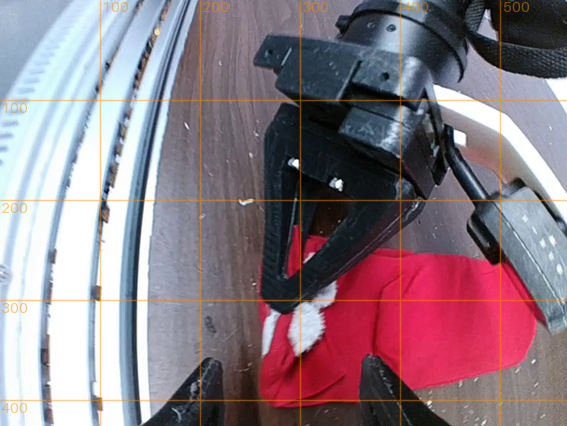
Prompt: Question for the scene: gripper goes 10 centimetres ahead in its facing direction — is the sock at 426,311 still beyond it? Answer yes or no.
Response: No.

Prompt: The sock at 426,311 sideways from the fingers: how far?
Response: Right: 7.7 centimetres.

